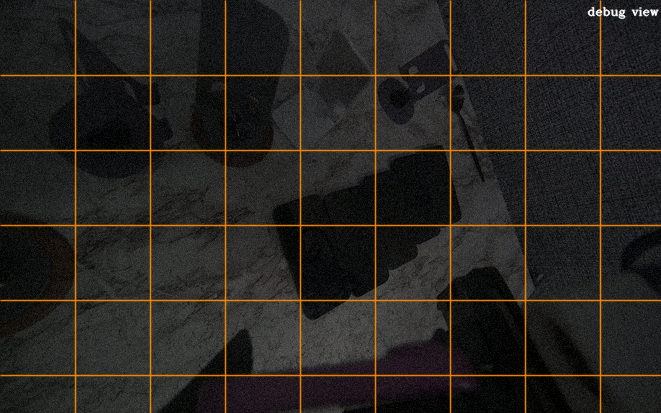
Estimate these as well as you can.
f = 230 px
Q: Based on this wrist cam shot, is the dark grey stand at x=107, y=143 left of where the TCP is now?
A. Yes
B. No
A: A
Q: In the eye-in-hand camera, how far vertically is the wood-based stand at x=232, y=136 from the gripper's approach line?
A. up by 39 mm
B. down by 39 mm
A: A
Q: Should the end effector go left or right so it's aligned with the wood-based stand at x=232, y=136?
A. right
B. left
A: B
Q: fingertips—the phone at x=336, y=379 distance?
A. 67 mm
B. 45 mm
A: B
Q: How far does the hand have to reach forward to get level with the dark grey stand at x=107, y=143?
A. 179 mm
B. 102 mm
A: A
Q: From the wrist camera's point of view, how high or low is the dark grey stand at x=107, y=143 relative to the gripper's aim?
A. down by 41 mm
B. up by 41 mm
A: B
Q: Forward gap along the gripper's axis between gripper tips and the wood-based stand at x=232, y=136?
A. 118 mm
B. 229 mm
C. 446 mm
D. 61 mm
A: B
